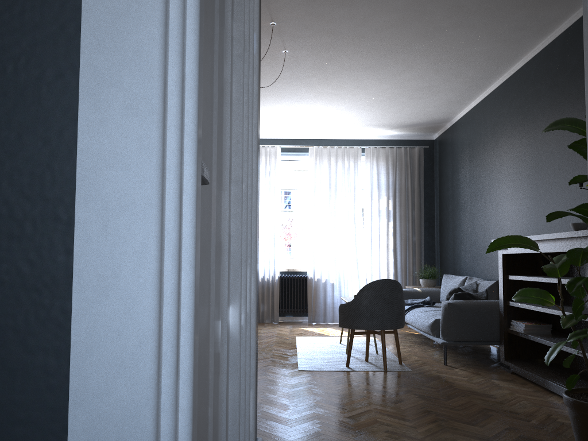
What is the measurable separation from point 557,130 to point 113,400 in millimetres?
4826

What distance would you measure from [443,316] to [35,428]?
15.2 ft

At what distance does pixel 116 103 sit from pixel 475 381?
421 centimetres

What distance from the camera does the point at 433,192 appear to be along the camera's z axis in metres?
8.23

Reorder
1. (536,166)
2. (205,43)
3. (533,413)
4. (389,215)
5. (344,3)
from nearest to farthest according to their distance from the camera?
(205,43) → (533,413) → (344,3) → (536,166) → (389,215)

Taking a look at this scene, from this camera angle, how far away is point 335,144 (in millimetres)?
8275

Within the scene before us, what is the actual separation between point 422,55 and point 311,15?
140cm

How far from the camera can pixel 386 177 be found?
8070 millimetres

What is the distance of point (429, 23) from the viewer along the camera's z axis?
437 centimetres

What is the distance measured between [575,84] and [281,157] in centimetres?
495

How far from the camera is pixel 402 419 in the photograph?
10.2ft

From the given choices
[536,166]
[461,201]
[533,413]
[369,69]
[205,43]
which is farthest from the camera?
[461,201]

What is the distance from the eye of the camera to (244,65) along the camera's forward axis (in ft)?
4.75

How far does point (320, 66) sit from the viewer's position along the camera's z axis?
17.5ft

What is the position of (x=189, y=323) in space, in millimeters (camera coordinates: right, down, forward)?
(-101, 91, 489)

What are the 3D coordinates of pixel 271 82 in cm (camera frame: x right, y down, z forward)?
(-26, -167, 584)

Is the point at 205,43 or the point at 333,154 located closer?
the point at 205,43

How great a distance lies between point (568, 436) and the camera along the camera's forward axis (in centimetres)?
283

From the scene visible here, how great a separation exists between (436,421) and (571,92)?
297 cm

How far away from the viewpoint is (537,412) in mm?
3283

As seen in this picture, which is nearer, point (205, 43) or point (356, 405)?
point (205, 43)

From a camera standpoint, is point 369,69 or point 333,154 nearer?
point 369,69

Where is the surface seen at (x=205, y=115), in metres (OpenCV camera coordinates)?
(-0.20, -0.25, 1.14)
